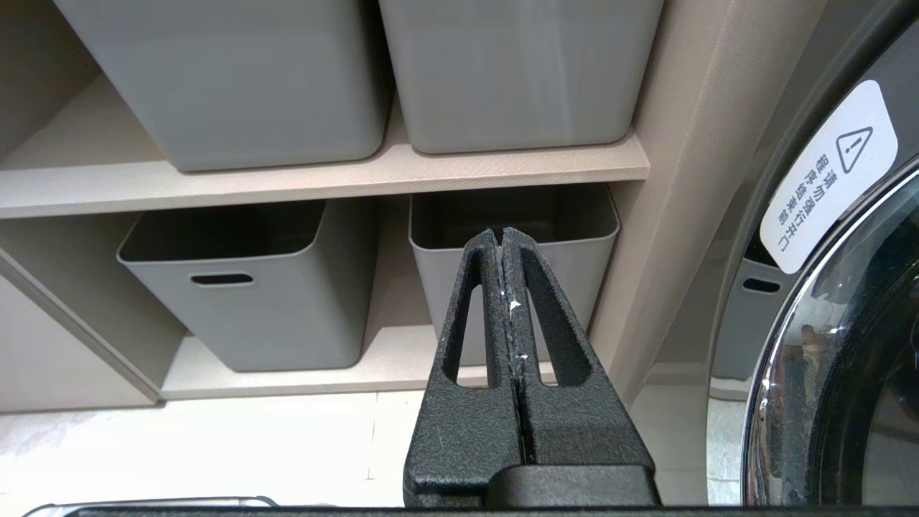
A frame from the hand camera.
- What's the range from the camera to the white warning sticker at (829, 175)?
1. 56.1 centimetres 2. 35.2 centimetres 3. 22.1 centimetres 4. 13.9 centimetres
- 3
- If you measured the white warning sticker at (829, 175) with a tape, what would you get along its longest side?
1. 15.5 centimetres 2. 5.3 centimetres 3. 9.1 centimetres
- 3
